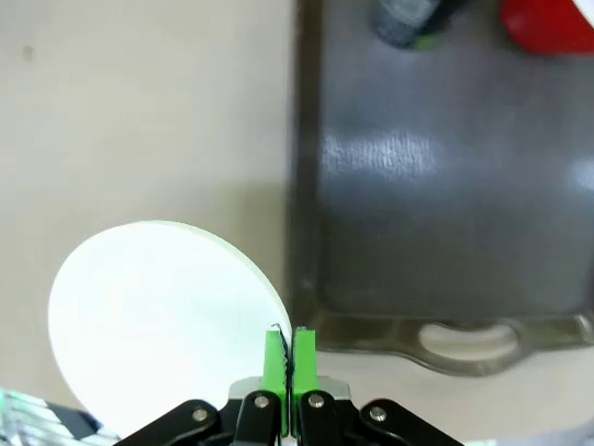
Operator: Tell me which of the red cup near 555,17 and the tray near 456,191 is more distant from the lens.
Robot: My answer is the tray.
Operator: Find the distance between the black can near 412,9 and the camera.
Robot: 16.9 centimeters from the camera.
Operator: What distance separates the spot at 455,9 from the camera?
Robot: Maybe 16.0 centimeters.
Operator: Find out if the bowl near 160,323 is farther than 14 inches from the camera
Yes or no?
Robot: No
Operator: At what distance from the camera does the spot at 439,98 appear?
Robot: Close to 25.1 centimeters.
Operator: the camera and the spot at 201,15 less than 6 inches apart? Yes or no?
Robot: No
